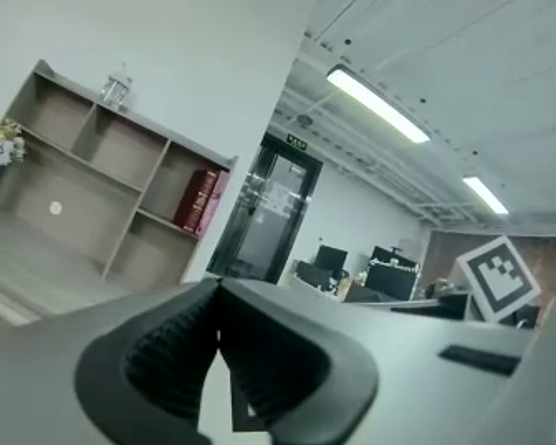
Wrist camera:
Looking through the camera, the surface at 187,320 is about 8.8 cm away.
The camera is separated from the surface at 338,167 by 430.5 cm.
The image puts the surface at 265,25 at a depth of 103.2 cm.
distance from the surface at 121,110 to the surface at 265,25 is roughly 86.0 cm
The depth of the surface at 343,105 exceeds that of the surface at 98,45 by 206.5 cm.
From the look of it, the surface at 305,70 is 234.8 cm from the camera.
